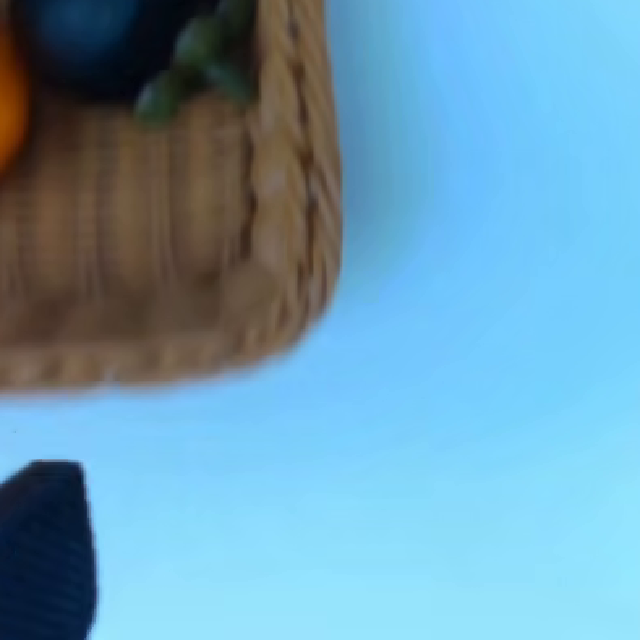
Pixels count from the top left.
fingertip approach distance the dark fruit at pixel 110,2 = 19.8cm
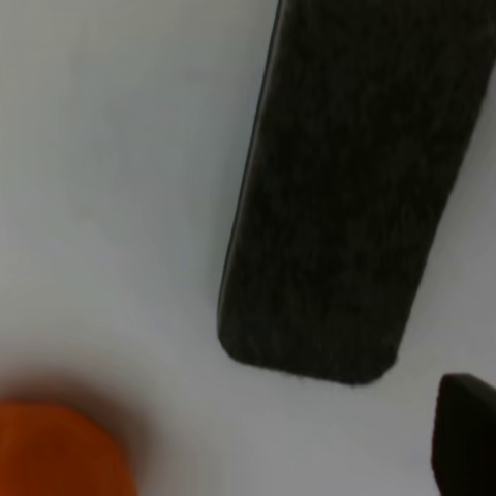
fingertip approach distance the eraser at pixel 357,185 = 6.0cm
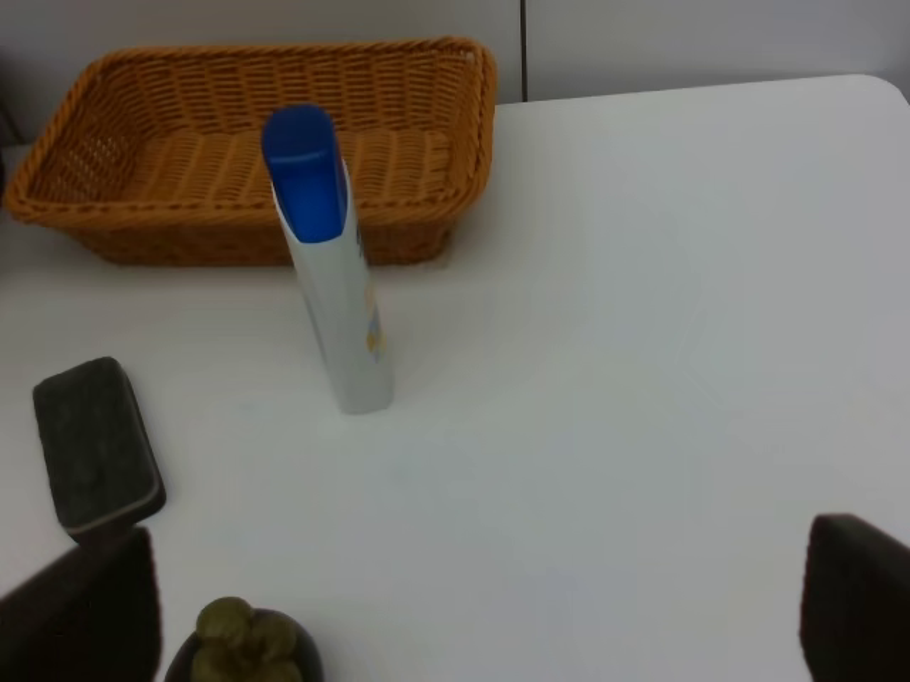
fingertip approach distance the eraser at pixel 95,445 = 29.5cm
